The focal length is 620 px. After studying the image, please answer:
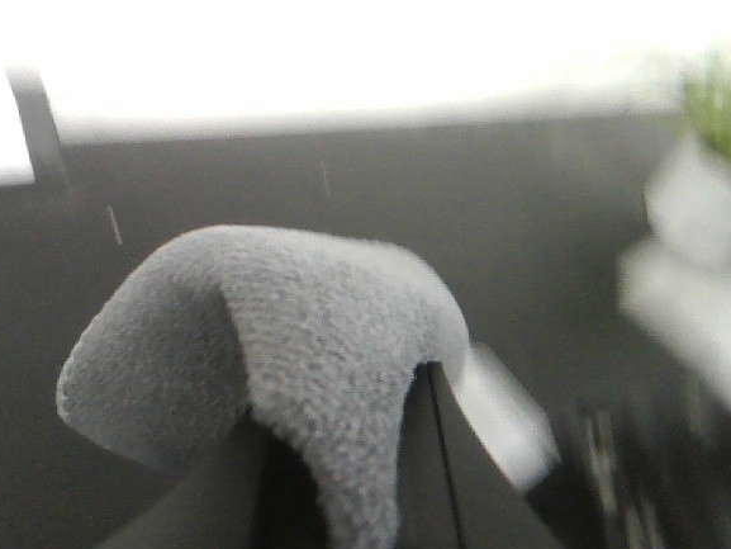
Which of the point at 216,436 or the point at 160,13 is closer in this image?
the point at 216,436

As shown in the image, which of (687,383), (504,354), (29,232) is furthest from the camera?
(687,383)

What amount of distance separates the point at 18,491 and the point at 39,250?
8.05 inches

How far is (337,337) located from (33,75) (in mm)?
612

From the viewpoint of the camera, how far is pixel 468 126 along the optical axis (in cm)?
92.6

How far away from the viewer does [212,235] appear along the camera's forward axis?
116mm

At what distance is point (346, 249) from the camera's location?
0.382ft

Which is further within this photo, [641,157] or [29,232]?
[641,157]

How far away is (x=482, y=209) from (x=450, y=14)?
0.279 m

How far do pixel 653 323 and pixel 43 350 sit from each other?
1.984 feet

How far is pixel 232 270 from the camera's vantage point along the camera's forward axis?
107mm

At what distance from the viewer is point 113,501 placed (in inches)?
15.11

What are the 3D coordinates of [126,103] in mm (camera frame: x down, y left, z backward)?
(-186, 260, -670)

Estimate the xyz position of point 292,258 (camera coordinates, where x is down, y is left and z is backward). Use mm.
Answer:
(-3, 13, -108)

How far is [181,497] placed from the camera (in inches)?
3.03

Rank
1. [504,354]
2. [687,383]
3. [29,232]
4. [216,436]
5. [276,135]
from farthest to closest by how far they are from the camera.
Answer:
[276,135]
[687,383]
[504,354]
[29,232]
[216,436]

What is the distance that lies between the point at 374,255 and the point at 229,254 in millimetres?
28

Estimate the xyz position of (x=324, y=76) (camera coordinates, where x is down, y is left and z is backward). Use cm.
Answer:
(-25.4, 5.2, -79.2)

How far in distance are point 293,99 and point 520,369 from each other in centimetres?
43.7

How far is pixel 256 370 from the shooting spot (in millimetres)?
93

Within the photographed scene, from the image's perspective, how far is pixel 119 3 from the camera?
611 mm

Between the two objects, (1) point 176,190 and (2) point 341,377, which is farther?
(1) point 176,190

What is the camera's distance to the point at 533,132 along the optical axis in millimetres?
937
